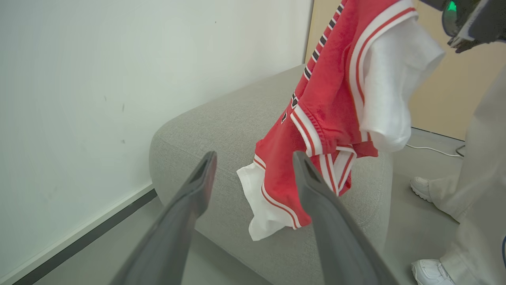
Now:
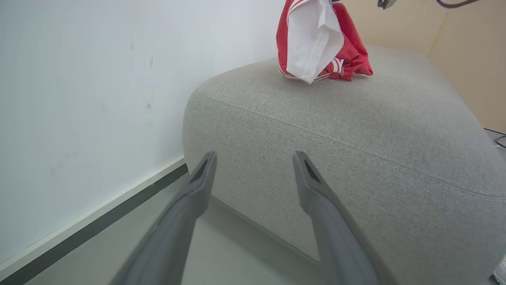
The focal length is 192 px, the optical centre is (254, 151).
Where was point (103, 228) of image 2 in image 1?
[88, 242]
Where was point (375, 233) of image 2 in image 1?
[274, 249]
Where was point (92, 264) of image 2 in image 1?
[78, 272]
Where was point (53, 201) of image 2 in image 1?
[46, 223]
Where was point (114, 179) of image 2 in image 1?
[95, 202]
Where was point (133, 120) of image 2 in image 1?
[110, 155]
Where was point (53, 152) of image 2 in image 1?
[46, 186]
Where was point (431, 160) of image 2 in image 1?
hidden
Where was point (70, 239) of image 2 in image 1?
[60, 252]
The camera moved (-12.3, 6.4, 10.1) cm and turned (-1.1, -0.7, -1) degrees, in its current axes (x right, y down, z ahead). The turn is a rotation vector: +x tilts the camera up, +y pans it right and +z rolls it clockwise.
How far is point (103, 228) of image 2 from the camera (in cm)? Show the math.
Same point in image 1: (88, 242)
Lens distortion: too large to triangulate
Depth ≈ 43.9 cm
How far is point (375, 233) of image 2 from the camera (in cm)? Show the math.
Same point in image 1: (274, 249)
Lens distortion: small
Corrected for the turn = (274, 249) rotated by (1.1, 0.7, 1) degrees = (275, 245)
Shift in x = 275 - 375 = -100 px
Pixels from centre = 275 - 254 = 21 px
Depth = (focal length × move right - pixels from centre × move ahead) / shift = (192 × (-12.3) - 21 × 10.1) / (-100) = (-2361.6 - 212.1) / (-100) = -2573.7 / (-100) = 25.7 cm
